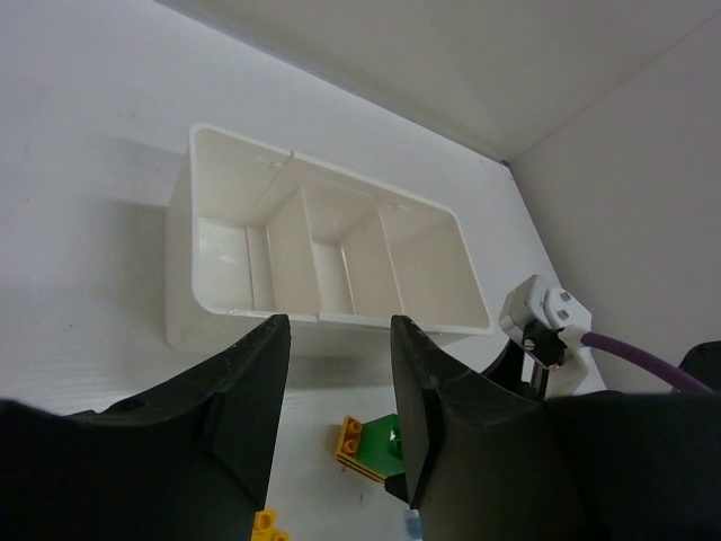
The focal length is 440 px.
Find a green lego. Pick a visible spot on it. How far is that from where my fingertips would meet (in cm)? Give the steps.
Where the fingertips would meet: pixel (345, 324), depth: about 14.9 cm
Green lego: pixel (379, 445), depth: about 32.6 cm
Forward = object depth - fingertip depth = 32.6 - 14.9 = 17.7 cm
Right of the fingertips: about 1.8 cm
Down from the fingertips: about 10.9 cm
Distance = sqrt(forward^2 + right^2 + down^2) = sqrt(17.7^2 + 1.8^2 + 10.9^2) = 20.9 cm
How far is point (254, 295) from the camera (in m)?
0.369
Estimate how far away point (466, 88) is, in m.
0.721
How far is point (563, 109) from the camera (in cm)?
82.3
